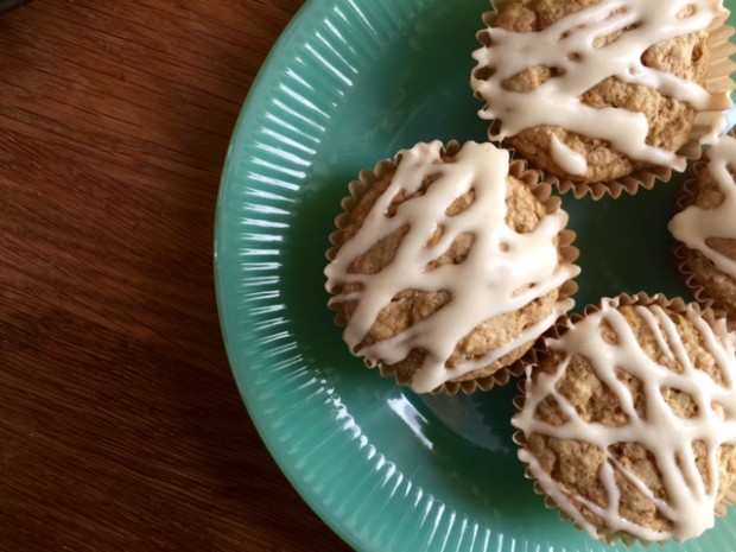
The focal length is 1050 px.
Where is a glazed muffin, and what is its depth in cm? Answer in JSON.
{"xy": [449, 265], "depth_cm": 27.4}
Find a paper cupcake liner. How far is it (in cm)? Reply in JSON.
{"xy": [563, 249], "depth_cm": 29.6}
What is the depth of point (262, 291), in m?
0.30
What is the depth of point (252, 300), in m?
0.29
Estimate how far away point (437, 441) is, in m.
0.31
